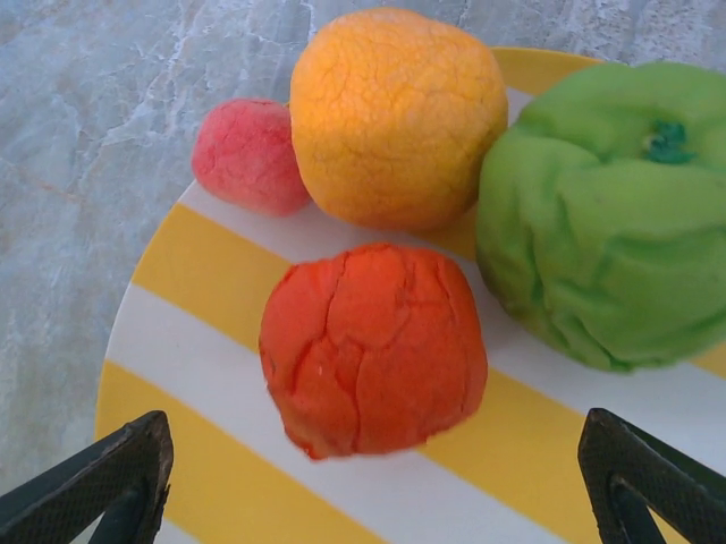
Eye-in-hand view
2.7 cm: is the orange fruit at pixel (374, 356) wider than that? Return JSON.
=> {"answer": true}
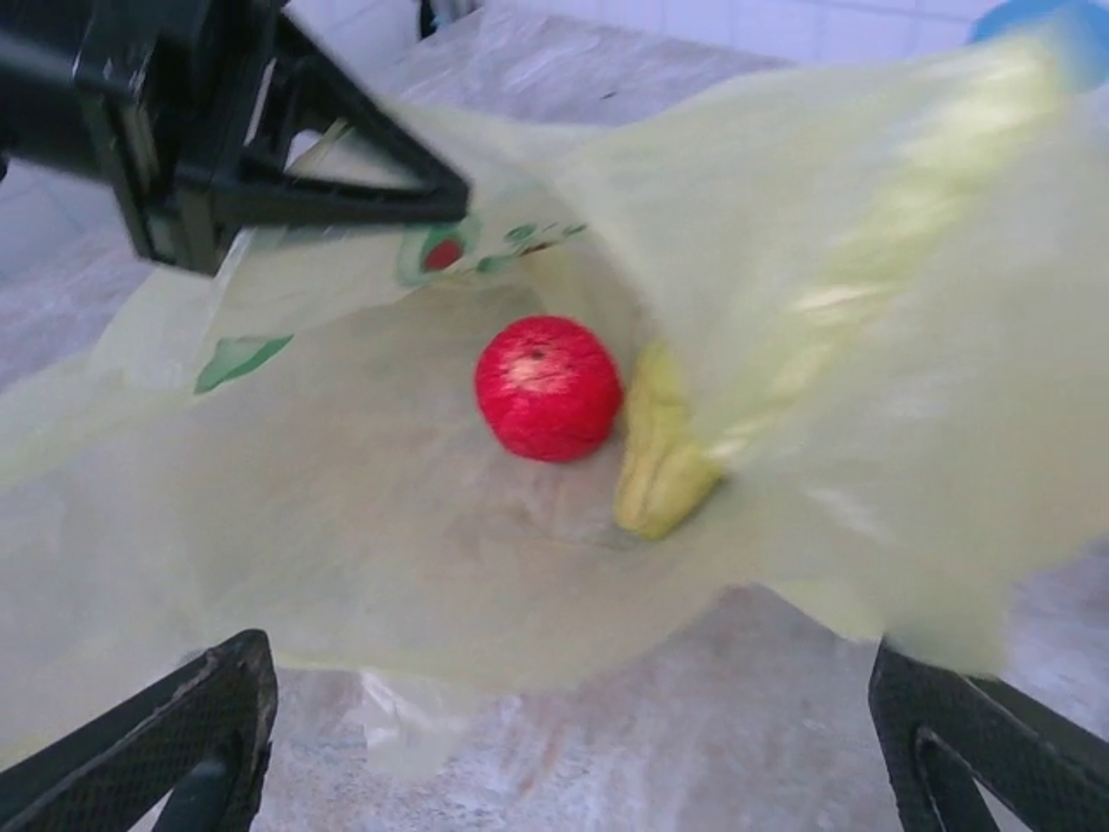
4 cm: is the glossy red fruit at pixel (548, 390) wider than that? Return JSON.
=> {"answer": true}
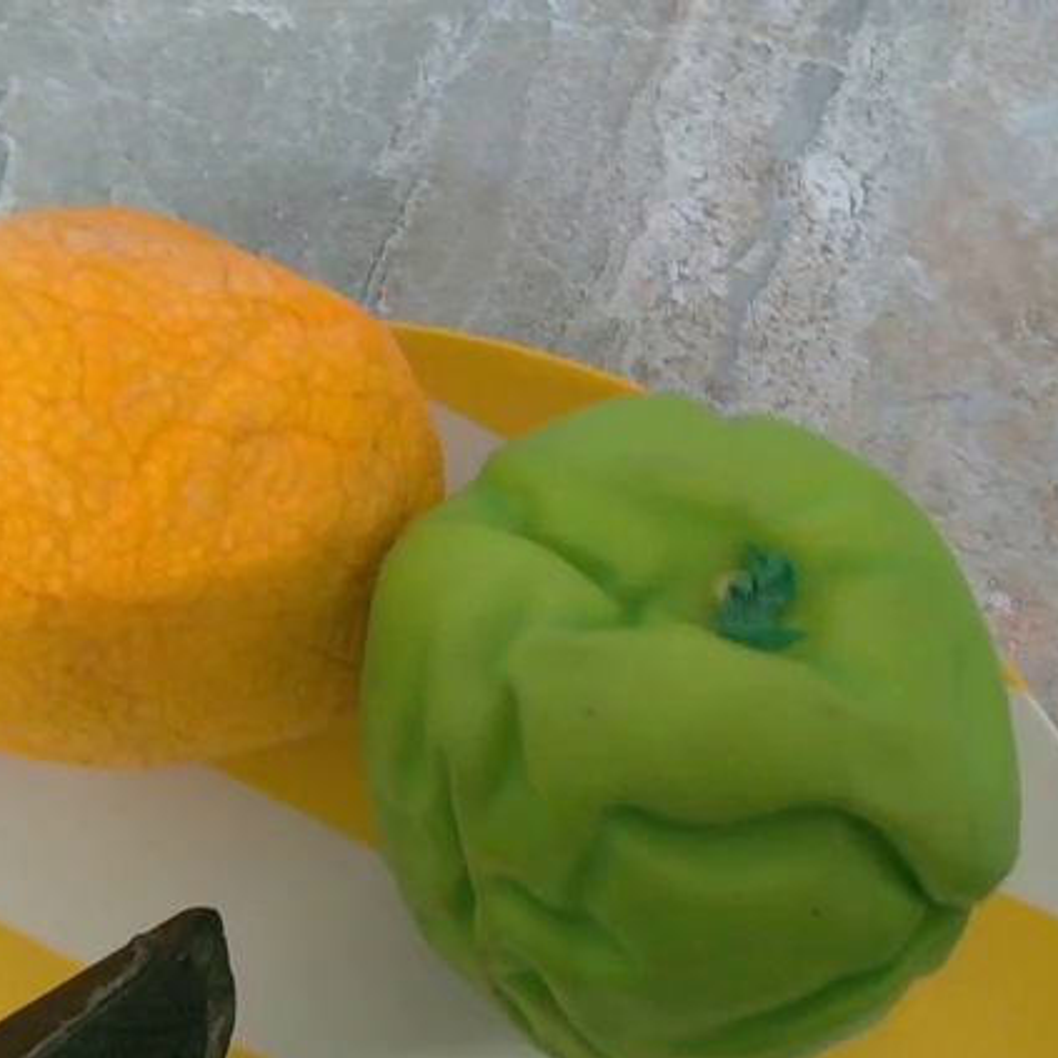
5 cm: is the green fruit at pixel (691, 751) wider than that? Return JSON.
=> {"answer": true}
